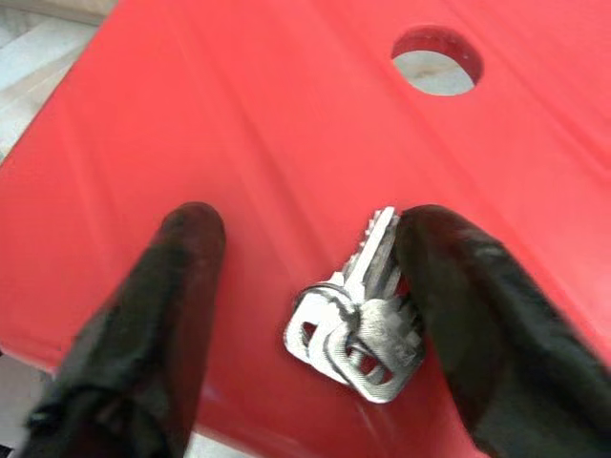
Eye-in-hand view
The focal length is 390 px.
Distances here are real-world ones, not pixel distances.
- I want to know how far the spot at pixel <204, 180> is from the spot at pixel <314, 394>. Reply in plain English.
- Straight line: 6.7 cm.
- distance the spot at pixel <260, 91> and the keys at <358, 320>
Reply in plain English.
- About 8.1 cm, straight-line.
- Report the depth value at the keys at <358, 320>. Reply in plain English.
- It's 9.0 cm away.
